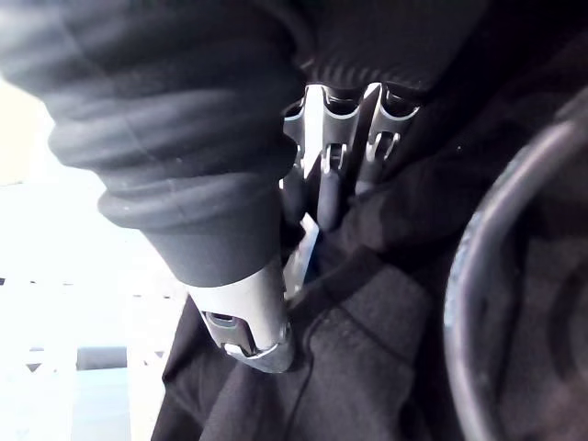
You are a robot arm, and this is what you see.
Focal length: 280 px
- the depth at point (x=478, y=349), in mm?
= 72
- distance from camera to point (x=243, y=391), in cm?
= 9.5
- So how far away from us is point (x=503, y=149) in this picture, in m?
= 0.084
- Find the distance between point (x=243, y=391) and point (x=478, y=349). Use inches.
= 2.8
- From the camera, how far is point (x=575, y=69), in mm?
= 71
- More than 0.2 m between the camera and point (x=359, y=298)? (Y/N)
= N
